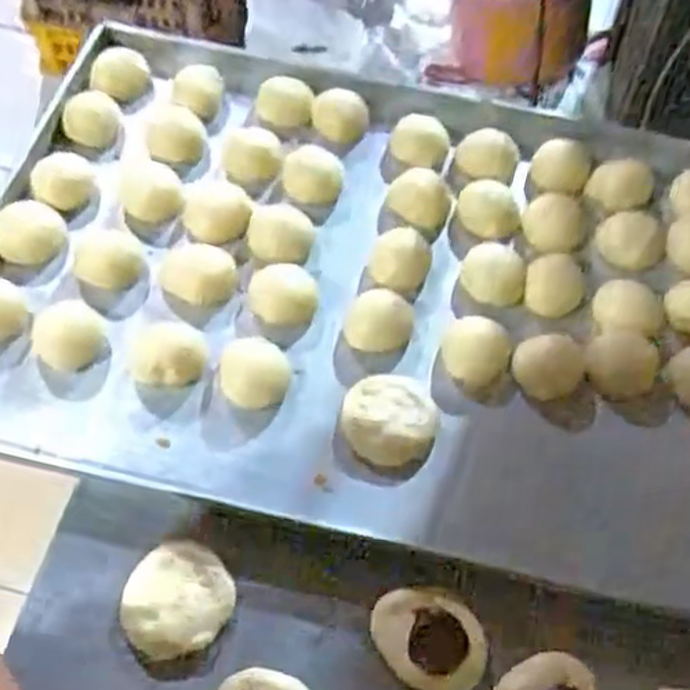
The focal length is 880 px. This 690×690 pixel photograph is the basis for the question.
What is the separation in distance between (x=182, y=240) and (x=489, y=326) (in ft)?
0.886

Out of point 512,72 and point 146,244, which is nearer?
point 146,244

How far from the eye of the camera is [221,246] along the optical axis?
0.756 m

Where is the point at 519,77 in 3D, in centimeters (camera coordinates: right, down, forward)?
(24.5, -37.2, 126.5)

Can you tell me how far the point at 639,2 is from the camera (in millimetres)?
1160

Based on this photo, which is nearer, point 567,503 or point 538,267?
point 567,503

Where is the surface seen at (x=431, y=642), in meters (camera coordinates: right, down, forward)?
(0.058, 0.200, 0.579)

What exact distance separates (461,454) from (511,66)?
0.759 metres

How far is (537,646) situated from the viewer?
57.8 cm

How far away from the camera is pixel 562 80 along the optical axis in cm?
126.8

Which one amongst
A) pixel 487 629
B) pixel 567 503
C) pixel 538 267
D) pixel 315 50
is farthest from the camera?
pixel 315 50

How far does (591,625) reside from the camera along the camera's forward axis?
58.7 cm

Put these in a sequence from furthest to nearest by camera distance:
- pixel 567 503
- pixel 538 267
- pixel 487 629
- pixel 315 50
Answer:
pixel 315 50 → pixel 538 267 → pixel 567 503 → pixel 487 629

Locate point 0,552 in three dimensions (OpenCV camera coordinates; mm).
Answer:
(-241, 146, 617)

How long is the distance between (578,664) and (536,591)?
0.182ft

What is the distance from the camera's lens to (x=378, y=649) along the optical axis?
577mm

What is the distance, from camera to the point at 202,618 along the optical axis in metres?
0.587

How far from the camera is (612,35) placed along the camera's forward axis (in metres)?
1.241

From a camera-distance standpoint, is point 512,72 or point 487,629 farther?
point 512,72

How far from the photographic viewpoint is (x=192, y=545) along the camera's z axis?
24.06 inches

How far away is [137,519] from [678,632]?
1.259 ft

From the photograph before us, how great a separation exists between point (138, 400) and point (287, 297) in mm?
146

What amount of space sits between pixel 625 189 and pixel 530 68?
499 mm
